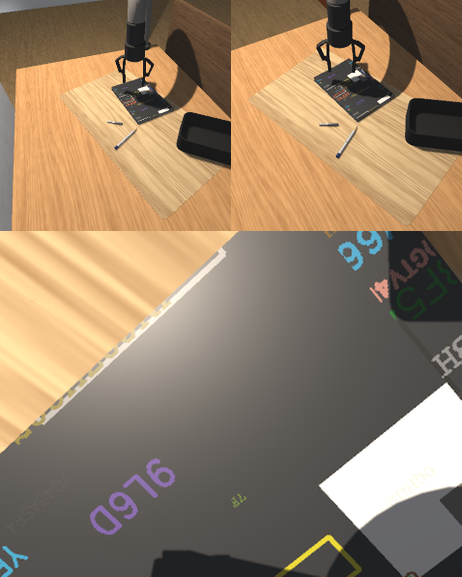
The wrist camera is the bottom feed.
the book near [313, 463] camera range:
16.6 centimeters
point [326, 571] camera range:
17.4 centimeters
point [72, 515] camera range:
17.5 centimeters
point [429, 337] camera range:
15.4 centimeters
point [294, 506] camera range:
17.0 centimeters
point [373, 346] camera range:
15.6 centimeters
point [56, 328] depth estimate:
17.7 centimeters
